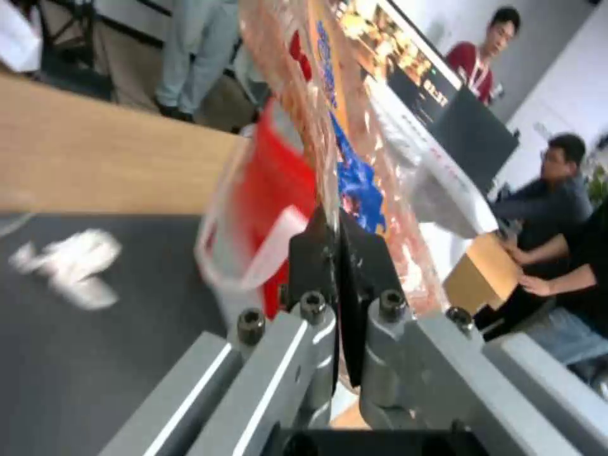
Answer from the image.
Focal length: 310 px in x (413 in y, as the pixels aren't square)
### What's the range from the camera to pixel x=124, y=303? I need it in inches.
Around 16.2 inches.

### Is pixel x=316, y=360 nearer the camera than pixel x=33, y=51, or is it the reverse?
Pixel x=316, y=360 is closer to the camera.

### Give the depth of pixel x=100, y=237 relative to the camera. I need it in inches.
It's 16.9 inches away.

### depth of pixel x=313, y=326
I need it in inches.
It's 3.8 inches away.

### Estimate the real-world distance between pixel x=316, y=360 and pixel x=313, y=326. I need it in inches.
About 0.3 inches, straight-line.

